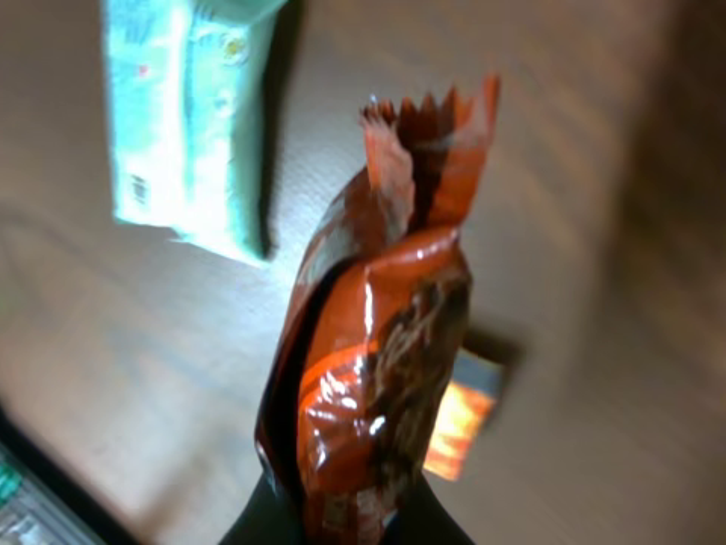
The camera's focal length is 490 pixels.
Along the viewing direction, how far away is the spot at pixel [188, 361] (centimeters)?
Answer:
29 cm
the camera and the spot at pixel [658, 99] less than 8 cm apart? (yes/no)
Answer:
No
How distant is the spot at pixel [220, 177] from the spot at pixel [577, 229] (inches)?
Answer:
6 in
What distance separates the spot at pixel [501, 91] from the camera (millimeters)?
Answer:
185 mm
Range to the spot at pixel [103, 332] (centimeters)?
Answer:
30 cm
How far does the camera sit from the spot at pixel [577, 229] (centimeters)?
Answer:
20 cm
